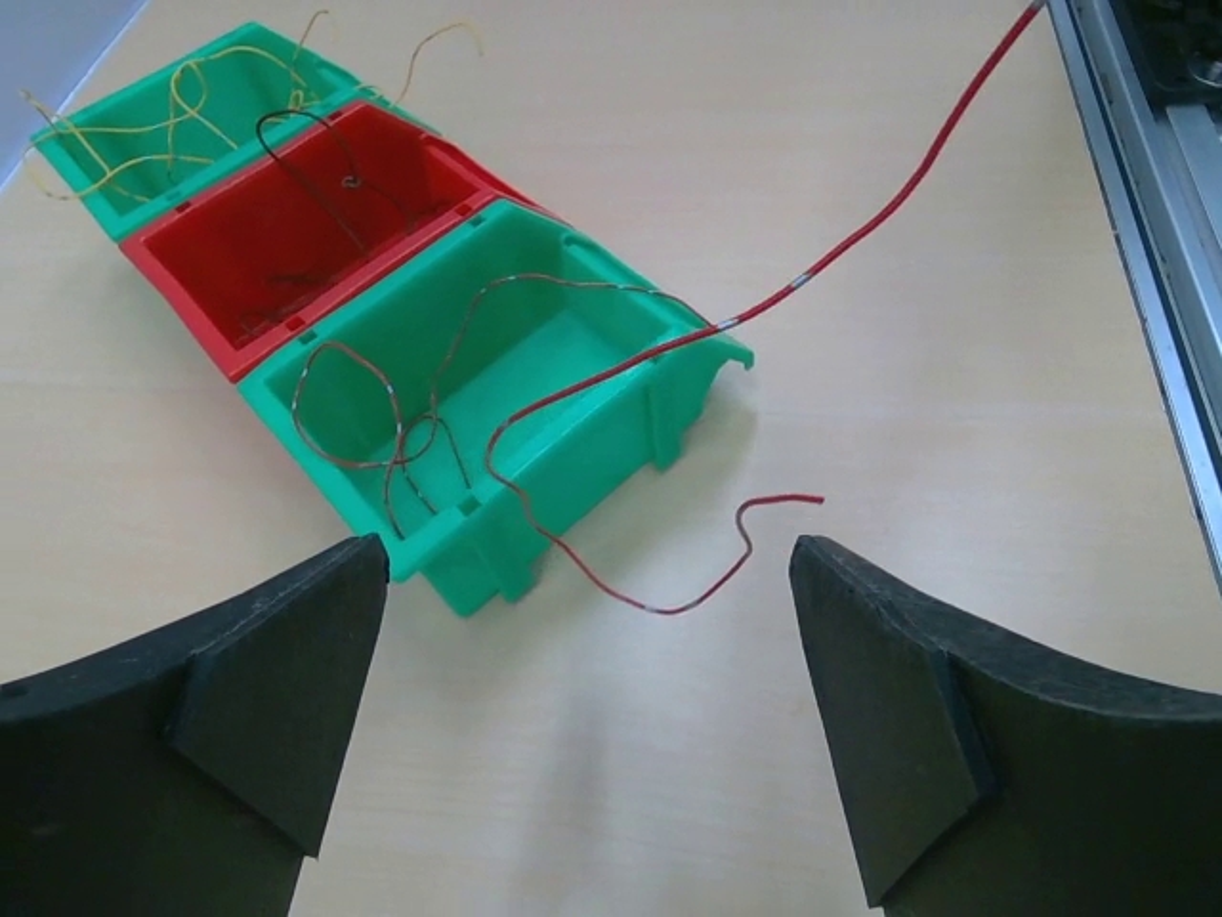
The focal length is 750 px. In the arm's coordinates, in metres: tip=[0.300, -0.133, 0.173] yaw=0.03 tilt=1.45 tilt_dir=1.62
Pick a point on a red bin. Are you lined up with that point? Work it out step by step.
Red bin: at (316, 268)
Going straight down, the gripper lands at: (657, 735)
Gap right in the picture ≈ -0.181 m
Gap up in the picture ≈ 0.253 m
Picture right, in the arm's axes = (cos(yaw), sin(yaw)) = (cos(0.03), sin(0.03)) = (1.000, 0.030)
Picture up, in the arm's axes = (-sin(yaw), cos(yaw)) = (-0.030, 1.000)
Move = gap right × picture right + gap up × picture up = -0.181 × (1.000, 0.030) + 0.253 × (-0.030, 1.000) = (-0.189, 0.248) m
Target = tip + move = (0.300, -0.133) + (-0.189, 0.248) = (0.111, 0.115) m
Length of the move = √((-0.189)² + 0.248²) = 0.312 m
Lined up (within 0.02 m)? 0.312 ≥ 0.02, so no
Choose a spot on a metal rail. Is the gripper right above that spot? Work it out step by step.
Metal rail: at (1146, 213)
Going straight down, the gripper lands at: (657, 735)
Gap right in the picture ≈ 0.276 m
Gap up in the picture ≈ 0.264 m
Picture right, in the arm's axes = (cos(yaw), sin(yaw)) = (cos(0.03), sin(0.03)) = (1.000, 0.030)
Picture up, in the arm's axes = (-sin(yaw), cos(yaw)) = (-0.030, 1.000)
Move = gap right × picture right + gap up × picture up = 0.276 × (1.000, 0.030) + 0.264 × (-0.030, 1.000) = (0.268, 0.272) m
Target = tip + move = (0.300, -0.133) + (0.268, 0.272) = (0.568, 0.139) m
Length of the move = √(0.268² + 0.272²) = 0.382 m
Lined up (within 0.02 m)? 0.382 ≥ 0.02, so no
